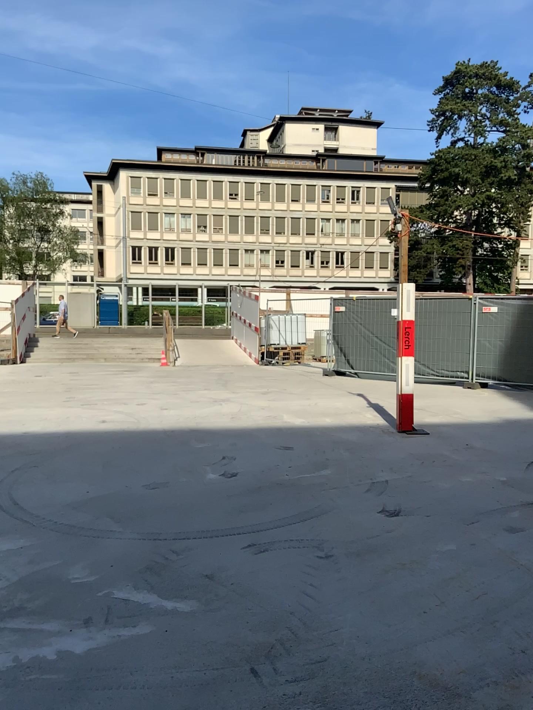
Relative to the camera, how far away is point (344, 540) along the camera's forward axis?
4.11 meters

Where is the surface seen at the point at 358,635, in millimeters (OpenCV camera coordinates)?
(458, 1422, 2910)

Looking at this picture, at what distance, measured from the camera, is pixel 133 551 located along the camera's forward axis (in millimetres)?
3875

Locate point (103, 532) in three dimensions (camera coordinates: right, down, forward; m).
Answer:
(-1.15, 1.31, 4.17)

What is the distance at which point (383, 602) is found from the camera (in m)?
3.24

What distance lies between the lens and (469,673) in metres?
2.61

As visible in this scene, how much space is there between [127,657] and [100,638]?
0.78 feet

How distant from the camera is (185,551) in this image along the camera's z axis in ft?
12.8

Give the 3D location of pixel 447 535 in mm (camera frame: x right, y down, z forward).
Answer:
(1291, 1339, 4195)

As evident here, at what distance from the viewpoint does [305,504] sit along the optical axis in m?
4.77

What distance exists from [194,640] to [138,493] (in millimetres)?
2161

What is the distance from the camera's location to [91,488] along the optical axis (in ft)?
16.3

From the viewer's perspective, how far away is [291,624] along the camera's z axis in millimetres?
3016

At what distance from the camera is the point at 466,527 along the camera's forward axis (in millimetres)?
4348
